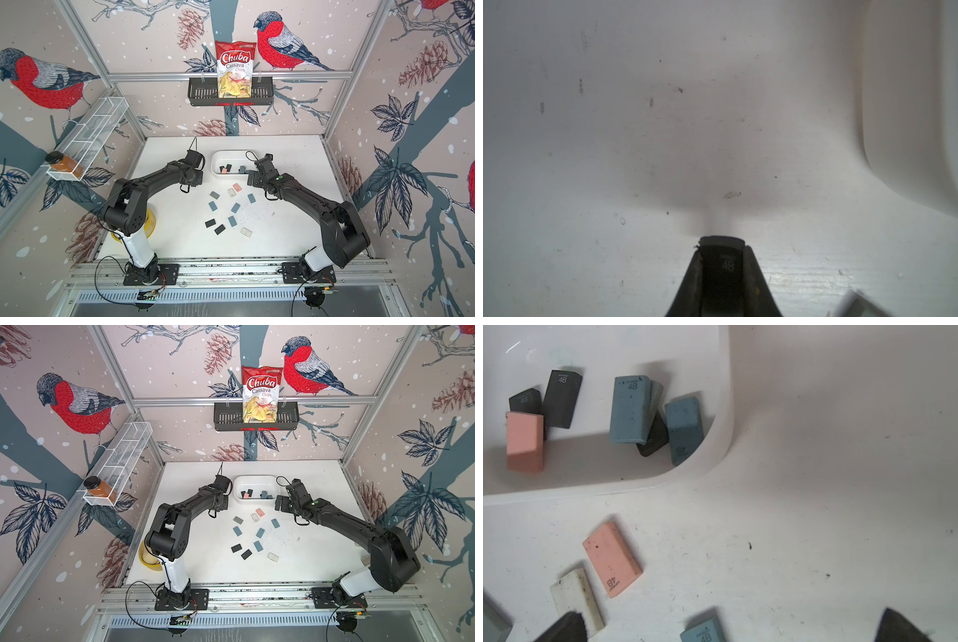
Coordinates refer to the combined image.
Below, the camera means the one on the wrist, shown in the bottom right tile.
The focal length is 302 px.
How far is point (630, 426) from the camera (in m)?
0.21
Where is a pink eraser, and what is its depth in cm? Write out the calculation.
Pixel: (612, 557)
Edges: (596, 528), (627, 587)
Apparent span = √((627 - 596)² + (587 - 528)²) = 67 px
True span ≈ 4.6 cm
Distance from the camera = focal length × true span / apparent span = 302 × 4.6 / 67 = 20.7 cm
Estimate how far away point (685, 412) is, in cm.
22.3
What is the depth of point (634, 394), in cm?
21.2
